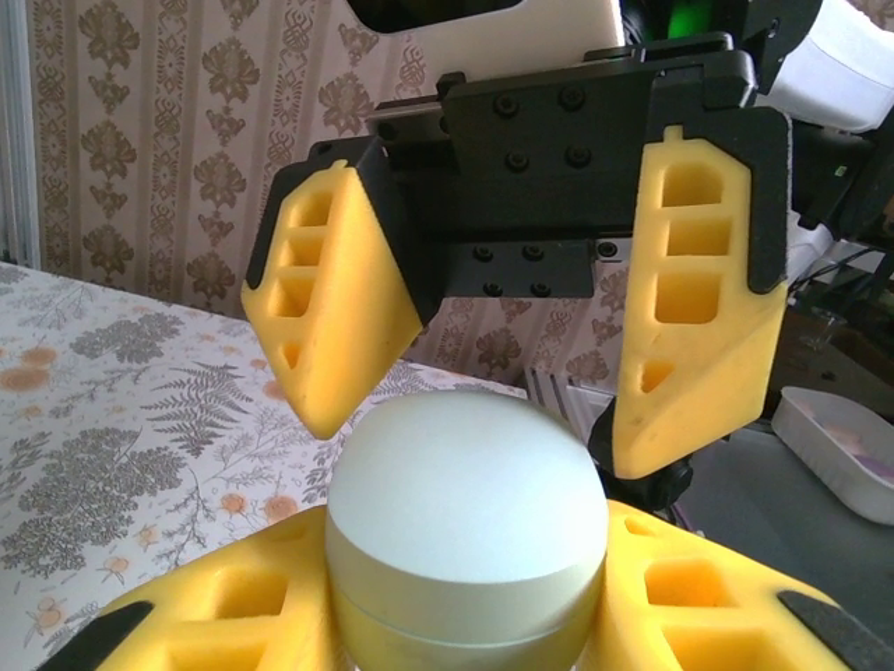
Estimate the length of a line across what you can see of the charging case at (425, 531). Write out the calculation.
Real span ~ 3.6 cm
Opposite edges: (326, 531), (606, 531)
Apparent span = 606 - 326 = 280 px
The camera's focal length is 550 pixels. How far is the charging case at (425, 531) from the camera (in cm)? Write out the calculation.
Depth = focal length * real span / apparent span = 550 * 3.6 / 280 = 7.1 cm
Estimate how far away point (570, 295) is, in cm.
17.1
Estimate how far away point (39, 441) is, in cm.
45.4
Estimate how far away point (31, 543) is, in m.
0.37
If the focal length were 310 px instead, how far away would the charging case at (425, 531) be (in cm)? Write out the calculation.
Depth = focal length * real span / apparent span = 310 * 3.6 / 280 = 4.0 cm
